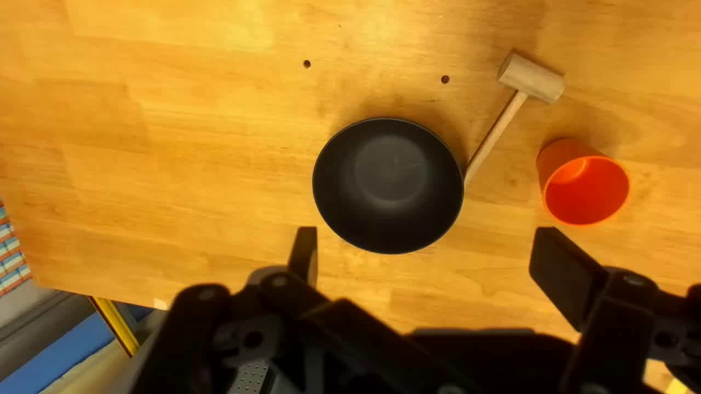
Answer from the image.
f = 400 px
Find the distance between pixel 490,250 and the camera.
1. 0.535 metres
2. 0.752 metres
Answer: 1
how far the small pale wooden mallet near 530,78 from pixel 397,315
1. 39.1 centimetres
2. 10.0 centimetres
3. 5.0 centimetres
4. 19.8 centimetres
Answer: 1
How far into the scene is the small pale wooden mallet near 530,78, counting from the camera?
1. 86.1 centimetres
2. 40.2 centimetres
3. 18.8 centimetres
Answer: 2
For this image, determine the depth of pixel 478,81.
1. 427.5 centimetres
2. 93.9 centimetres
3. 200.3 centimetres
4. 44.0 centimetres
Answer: 4
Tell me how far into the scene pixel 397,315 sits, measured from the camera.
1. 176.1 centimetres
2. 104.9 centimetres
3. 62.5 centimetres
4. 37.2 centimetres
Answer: 3
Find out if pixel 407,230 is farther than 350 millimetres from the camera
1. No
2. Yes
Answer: 2
